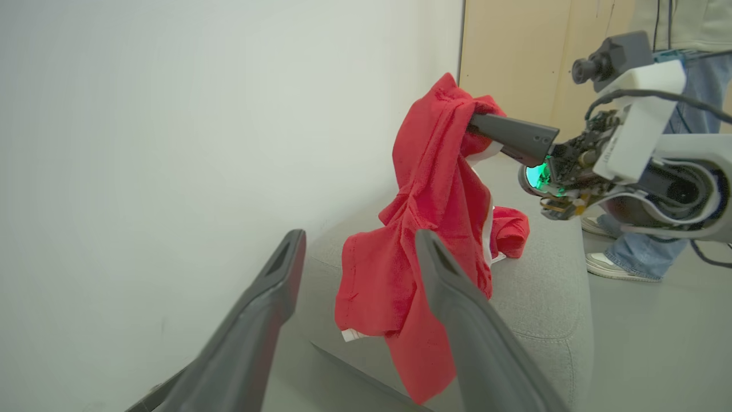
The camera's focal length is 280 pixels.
How far back from the spot at pixel <378, 42> is the spot at pixel <386, 136> along the optical axis, in centimeters? That's about 20.6 centimeters.
Give me the depth of the spot at pixel <326, 112>. Answer in centimeters. I'd say 95.3 centimeters.
what depth is the spot at pixel <604, 306> at
Answer in centimeters. 84.1 centimeters.
